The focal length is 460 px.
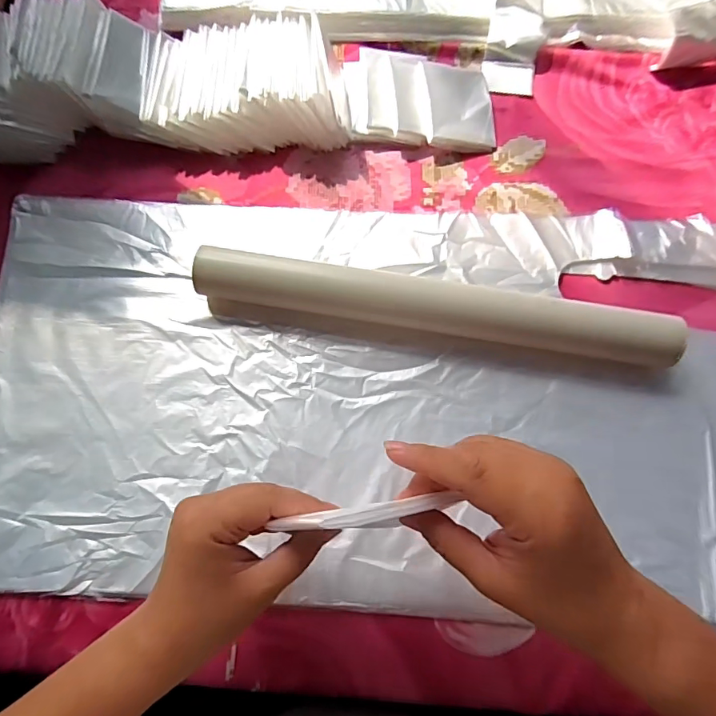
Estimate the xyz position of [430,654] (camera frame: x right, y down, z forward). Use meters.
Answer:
(0.048, 0.202, 0.305)

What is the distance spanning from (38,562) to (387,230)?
0.366 meters

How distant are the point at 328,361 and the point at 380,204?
15.2 cm

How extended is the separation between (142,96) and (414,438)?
36.3 cm

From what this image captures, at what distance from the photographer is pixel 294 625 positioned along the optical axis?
0.977 ft

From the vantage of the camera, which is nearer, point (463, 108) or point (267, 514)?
point (267, 514)

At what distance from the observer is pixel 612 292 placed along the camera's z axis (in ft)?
1.276

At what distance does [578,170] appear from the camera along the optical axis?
1.395 feet

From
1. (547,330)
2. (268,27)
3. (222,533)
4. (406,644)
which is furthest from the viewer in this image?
(268,27)

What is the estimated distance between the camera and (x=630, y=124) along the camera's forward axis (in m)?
0.440

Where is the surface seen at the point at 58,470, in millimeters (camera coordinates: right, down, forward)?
(-227, 85, 338)

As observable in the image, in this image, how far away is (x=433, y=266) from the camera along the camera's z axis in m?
0.390

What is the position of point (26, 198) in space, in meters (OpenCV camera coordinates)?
(-0.285, -0.136, 0.396)

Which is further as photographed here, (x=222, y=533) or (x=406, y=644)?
(x=406, y=644)

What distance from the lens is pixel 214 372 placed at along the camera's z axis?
1.180 ft

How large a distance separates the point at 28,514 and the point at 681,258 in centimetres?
54.2

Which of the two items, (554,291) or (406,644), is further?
(554,291)

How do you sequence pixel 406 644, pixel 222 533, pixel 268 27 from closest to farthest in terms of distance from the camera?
pixel 222 533, pixel 406 644, pixel 268 27

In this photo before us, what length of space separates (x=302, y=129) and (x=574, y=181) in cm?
24.3

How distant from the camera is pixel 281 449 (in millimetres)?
343

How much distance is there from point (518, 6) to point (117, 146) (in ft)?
1.276

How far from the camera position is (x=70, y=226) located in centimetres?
39.4

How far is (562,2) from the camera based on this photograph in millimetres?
459
